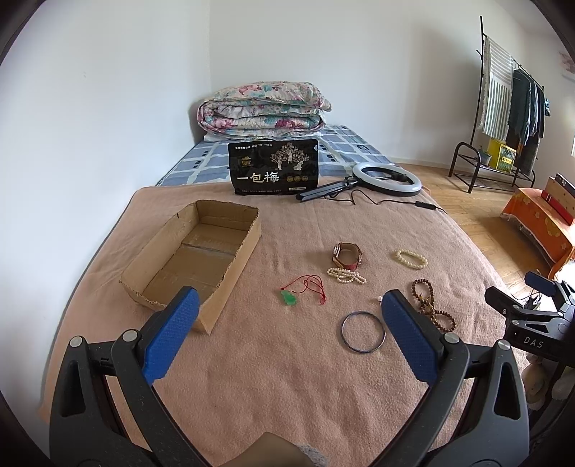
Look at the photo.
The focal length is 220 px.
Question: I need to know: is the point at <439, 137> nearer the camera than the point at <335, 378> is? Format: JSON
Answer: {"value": false}

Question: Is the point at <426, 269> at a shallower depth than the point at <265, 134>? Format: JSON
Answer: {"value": true}

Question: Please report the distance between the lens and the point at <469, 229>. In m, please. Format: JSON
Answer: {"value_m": 1.022}

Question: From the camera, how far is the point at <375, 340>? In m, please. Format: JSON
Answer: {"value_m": 0.273}

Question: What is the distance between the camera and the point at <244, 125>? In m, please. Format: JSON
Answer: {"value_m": 1.107}

